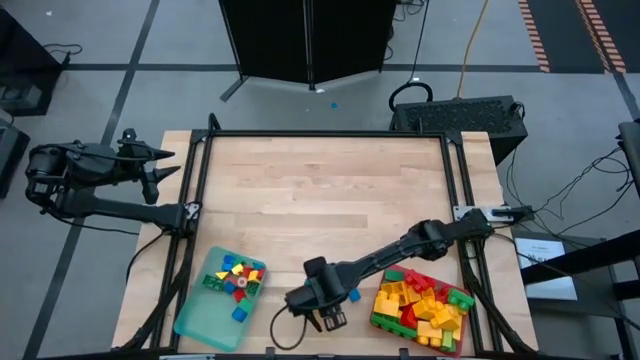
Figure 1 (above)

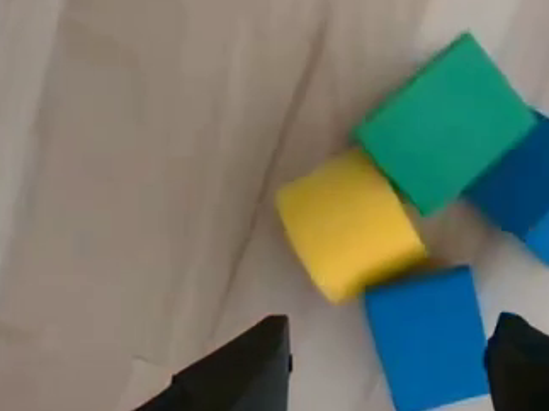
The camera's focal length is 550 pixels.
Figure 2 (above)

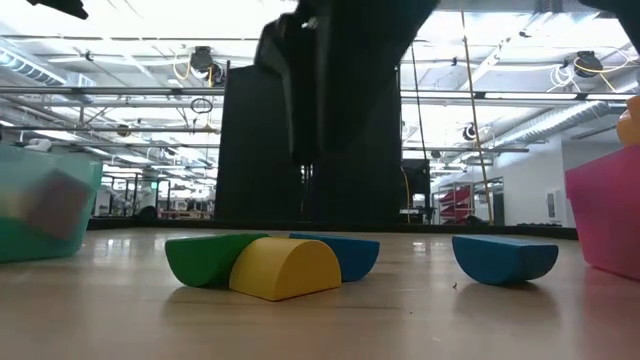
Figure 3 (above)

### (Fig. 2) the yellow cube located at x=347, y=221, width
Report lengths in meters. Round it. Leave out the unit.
0.03

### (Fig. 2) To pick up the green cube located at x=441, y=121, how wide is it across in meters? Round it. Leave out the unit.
0.04

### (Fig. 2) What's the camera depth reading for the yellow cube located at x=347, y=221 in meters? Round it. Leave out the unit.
0.15

